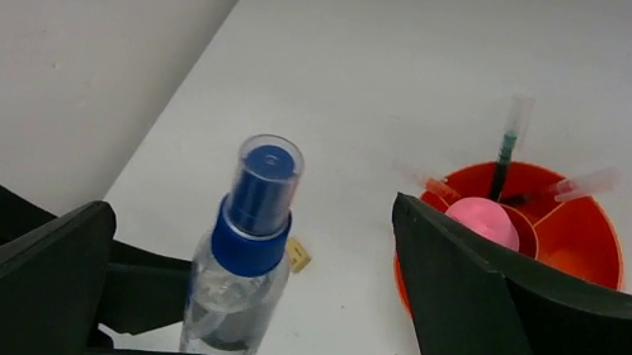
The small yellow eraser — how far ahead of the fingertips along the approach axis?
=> Depth-wise, along the approach, the small yellow eraser lies in front of the fingers by 17.3 cm.
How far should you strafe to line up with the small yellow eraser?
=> The off-center distance of the small yellow eraser from the gripper centerline is 3.5 cm to the right.
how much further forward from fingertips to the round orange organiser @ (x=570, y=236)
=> The approach depth from the fingertips to the round orange organiser is about 10.2 cm.
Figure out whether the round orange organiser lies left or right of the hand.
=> Compared with the jaws, the round orange organiser is off to the right.
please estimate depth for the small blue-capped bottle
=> The small blue-capped bottle appears at a camera distance of 14.6 cm.
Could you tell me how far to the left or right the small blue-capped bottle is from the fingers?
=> To be in line with the small blue-capped bottle, the fingertips should slide 0.4 cm to the left.
